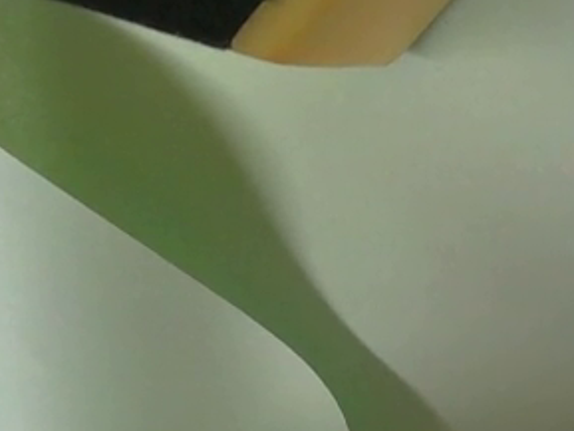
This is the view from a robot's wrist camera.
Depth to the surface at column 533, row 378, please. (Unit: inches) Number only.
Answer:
3.4
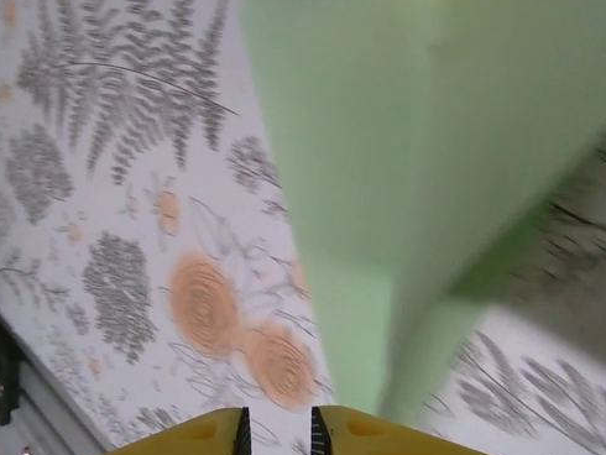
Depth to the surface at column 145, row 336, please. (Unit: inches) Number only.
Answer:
8.4
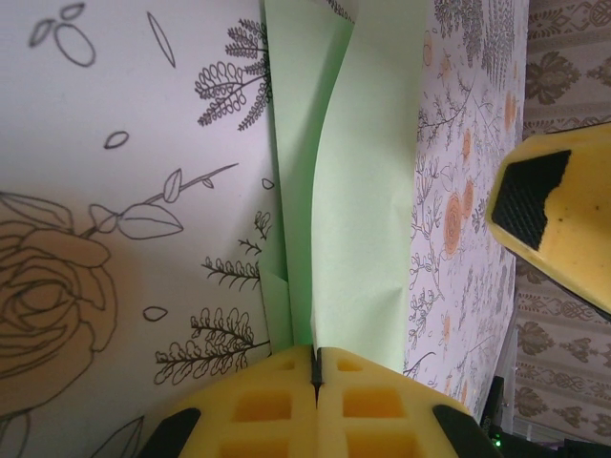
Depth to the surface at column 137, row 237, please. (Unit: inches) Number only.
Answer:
2.4
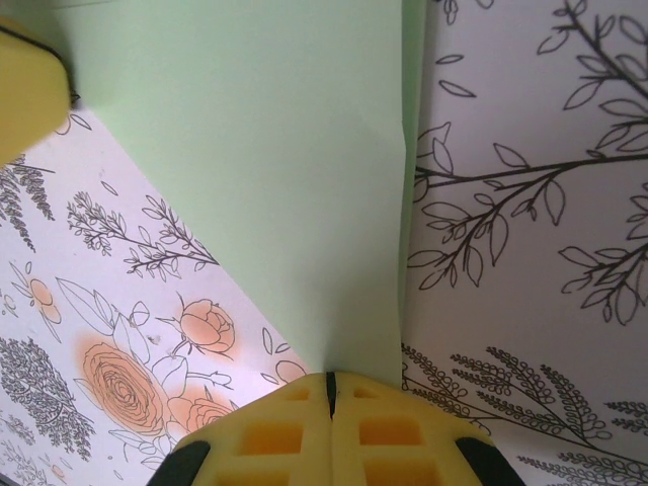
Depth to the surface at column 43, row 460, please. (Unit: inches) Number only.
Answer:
7.6
